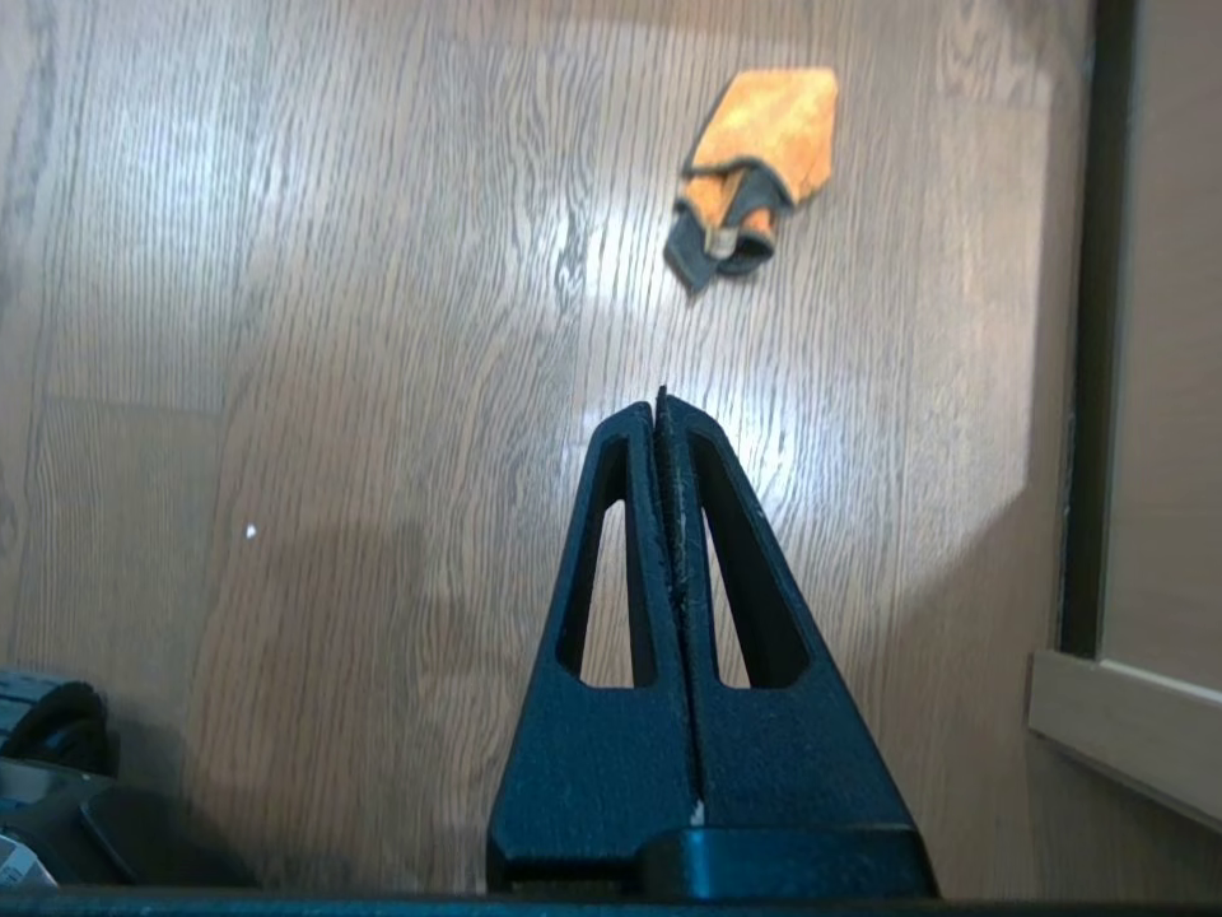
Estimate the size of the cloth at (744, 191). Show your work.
Real span ≈ 19.8 cm
Opposite edges: (690, 290), (812, 69)
Span in pixels = sqrt((812 - 690)^2 + (290 - 69)^2) = 252 px
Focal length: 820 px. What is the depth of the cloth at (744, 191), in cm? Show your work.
Depth = focal length * real span / span in pixels = 820 * 19.8 / 252 = 64.4 cm
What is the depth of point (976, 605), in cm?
62.3
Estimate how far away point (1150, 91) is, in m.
0.538
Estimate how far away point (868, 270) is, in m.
0.639
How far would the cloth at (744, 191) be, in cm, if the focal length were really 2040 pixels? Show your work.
Depth = focal length * real span / span in pixels = 2040 * 19.8 / 252 = 160.3 cm
